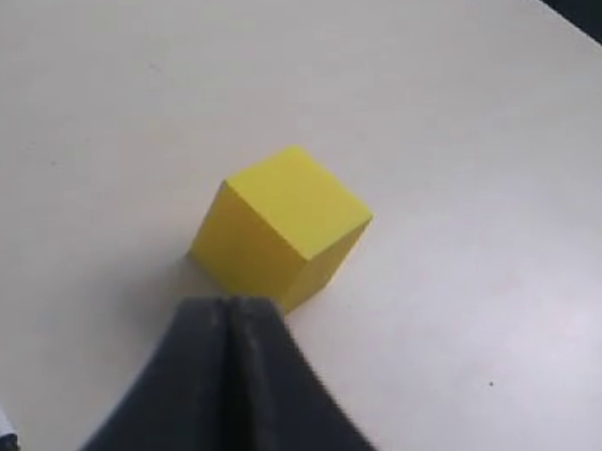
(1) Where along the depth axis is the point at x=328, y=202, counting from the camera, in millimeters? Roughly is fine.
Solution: 449 millimeters
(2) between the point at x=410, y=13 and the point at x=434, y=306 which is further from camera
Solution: The point at x=410, y=13
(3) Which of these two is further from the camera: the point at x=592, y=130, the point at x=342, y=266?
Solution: The point at x=592, y=130
